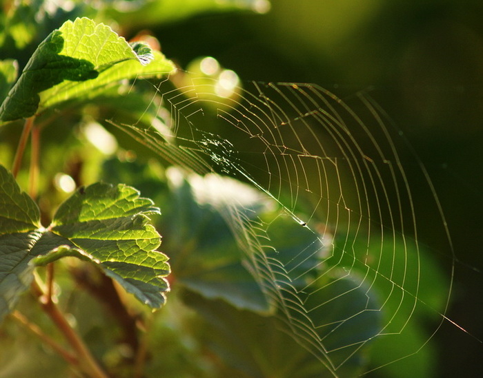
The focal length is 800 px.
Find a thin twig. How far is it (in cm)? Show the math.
Location: (34, 162)
Edges: (32, 197), (36, 126)
Apparent size = √((36 − 32)² + (197 − 126)²) = 71 px
Physical size ≈ 2.5 cm
Distance from the camera = focal length × physical size / apparent size = 800 × 2.5 / 71 = 28.2 cm
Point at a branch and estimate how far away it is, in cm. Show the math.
Location: (45, 337)
Edges: (12, 312), (77, 363)
Apparent size = √((77 − 12)² + (363 − 312)²) = 83 px
Physical size ≈ 2.8 cm
Distance from the camera = focal length × physical size / apparent size = 800 × 2.8 / 83 = 27.0 cm
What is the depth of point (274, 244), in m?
0.293
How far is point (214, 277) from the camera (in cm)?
30.3
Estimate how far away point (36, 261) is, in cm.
21.1
